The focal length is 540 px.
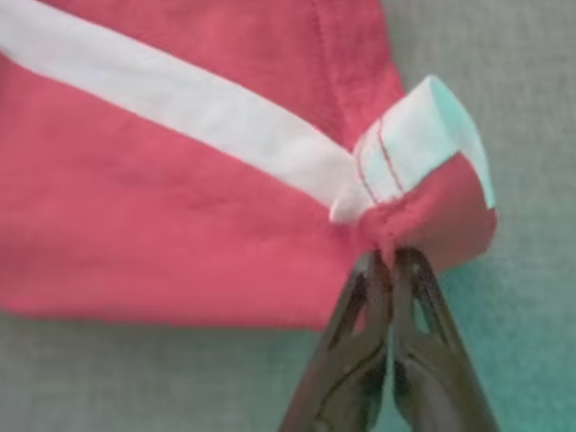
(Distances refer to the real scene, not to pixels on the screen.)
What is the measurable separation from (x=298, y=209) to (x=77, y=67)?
69mm

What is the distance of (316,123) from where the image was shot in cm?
13.2

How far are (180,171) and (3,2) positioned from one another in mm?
69

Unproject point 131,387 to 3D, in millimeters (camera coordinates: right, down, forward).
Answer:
(-35, 39, 135)

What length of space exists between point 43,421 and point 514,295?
0.112 meters

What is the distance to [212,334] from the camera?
5.31 inches

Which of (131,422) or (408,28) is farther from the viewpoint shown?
(408,28)

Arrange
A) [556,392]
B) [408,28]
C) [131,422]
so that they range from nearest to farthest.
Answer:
1. [556,392]
2. [131,422]
3. [408,28]

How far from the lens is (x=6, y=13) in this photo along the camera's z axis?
0.149m

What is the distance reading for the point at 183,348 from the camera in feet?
0.444

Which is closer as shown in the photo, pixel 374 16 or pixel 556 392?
pixel 556 392

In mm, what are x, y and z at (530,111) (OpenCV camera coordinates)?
(65, -28, 138)

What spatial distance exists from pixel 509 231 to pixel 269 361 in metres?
0.064

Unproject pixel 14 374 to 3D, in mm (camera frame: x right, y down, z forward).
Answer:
(-63, 37, 143)

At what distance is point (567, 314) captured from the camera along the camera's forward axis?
0.117 m

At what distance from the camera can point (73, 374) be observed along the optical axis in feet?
0.459

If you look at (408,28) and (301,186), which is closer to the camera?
(301,186)

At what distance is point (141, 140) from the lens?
13.5cm

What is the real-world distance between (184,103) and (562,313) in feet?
0.329

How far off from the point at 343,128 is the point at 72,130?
0.065 metres

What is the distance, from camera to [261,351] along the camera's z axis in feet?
0.428

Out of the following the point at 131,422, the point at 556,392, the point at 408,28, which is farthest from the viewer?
the point at 408,28

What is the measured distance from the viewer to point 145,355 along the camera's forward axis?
0.449 feet
